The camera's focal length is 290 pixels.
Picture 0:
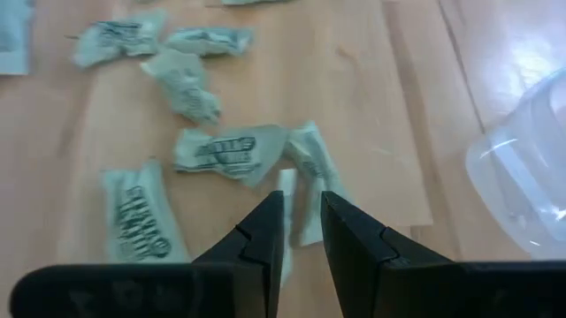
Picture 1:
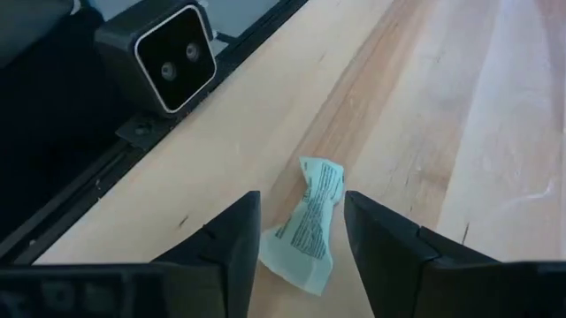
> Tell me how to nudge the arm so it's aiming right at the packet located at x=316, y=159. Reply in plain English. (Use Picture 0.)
6 mm to the right and 6 mm up, roughly.
